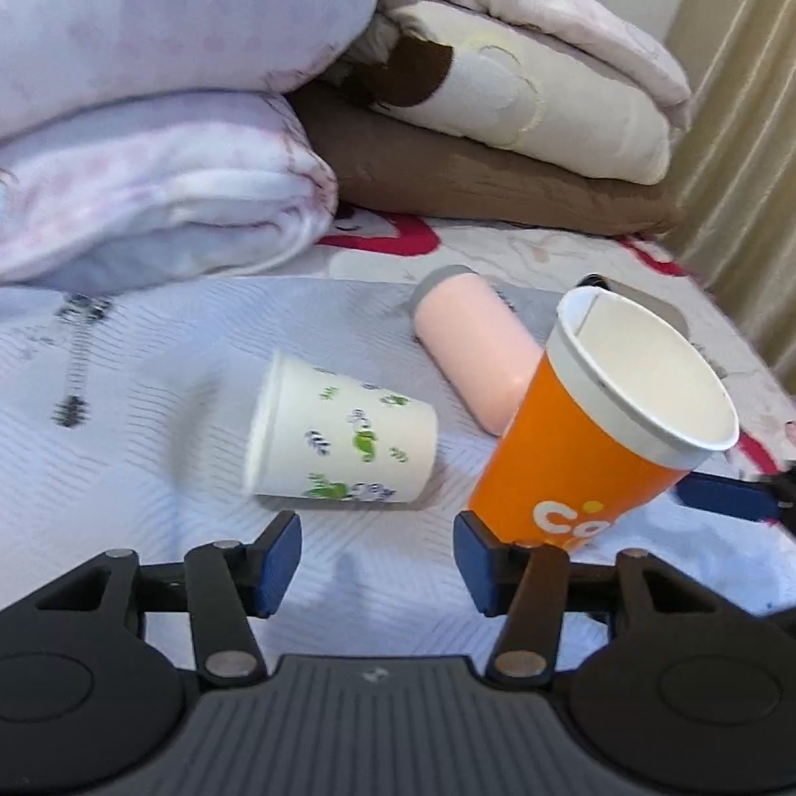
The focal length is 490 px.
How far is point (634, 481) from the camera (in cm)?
16.4
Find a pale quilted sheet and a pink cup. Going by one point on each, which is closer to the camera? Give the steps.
Pale quilted sheet: pixel (4, 461), depth ≈ 20.0 cm
Pink cup: pixel (472, 348), depth ≈ 29.7 cm
Compare the depths: 20.0 < 29.7
Closer to the camera: pale quilted sheet
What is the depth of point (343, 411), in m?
0.211
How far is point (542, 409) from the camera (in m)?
0.177
